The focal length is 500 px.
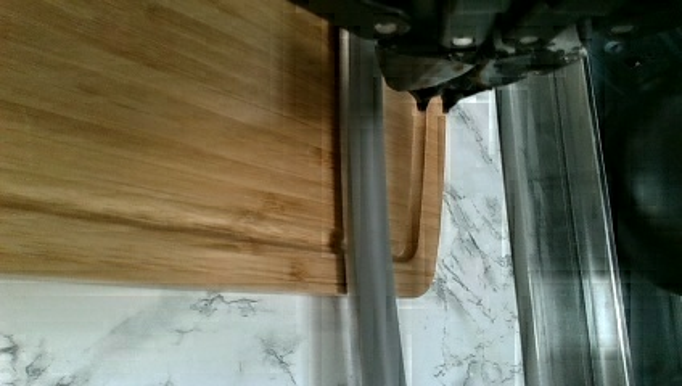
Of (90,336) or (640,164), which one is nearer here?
(90,336)

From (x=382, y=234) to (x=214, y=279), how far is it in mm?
63

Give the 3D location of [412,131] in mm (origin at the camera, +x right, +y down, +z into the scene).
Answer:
(30, -27, 233)

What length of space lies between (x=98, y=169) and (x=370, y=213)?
3.57 inches

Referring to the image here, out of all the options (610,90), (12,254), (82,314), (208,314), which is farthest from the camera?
(610,90)

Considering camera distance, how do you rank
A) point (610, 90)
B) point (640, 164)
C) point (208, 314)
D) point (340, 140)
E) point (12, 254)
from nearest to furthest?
1. point (12, 254)
2. point (208, 314)
3. point (340, 140)
4. point (640, 164)
5. point (610, 90)

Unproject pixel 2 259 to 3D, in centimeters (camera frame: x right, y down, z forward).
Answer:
(-7.9, 1.6, 11.3)

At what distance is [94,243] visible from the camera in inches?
5.04

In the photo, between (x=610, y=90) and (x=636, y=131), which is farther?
(x=610, y=90)

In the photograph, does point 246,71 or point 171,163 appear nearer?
point 171,163

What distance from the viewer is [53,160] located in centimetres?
12.5

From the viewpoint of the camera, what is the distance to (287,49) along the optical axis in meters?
0.185

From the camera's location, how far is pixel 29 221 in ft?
0.391

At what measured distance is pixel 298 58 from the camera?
0.618 feet

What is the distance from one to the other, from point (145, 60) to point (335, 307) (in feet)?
0.391

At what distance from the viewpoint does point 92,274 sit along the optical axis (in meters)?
0.126

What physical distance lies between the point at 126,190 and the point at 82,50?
3.9cm

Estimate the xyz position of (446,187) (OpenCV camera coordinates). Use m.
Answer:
(0.055, 0.000, 0.280)

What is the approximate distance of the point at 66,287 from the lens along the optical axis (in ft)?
0.457

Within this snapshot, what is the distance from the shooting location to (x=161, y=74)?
0.149 m

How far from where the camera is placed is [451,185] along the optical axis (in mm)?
284

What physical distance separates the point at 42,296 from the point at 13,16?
2.88 inches

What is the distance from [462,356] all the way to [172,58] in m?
0.203
